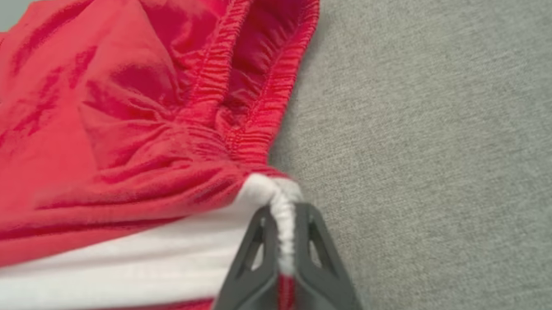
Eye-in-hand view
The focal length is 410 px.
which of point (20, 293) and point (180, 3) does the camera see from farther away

point (180, 3)

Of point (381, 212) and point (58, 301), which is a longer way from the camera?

point (381, 212)

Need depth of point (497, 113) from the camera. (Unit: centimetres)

roughly 15.5 centimeters

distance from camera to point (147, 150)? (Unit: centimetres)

roughly 14.2 centimeters

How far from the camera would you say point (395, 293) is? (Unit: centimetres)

roughly 13.1 centimeters

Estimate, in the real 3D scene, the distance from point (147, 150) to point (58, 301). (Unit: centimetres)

roughly 5.7 centimeters

